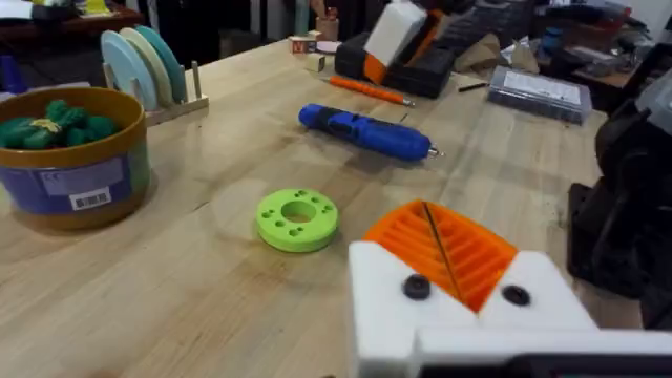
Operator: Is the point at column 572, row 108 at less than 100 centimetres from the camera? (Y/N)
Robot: Y
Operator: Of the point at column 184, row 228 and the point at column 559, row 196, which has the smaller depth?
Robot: the point at column 184, row 228
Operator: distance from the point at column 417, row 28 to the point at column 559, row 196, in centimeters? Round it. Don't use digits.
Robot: thirty-two centimetres
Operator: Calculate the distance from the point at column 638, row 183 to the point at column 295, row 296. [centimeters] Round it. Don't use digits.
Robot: thirty-three centimetres
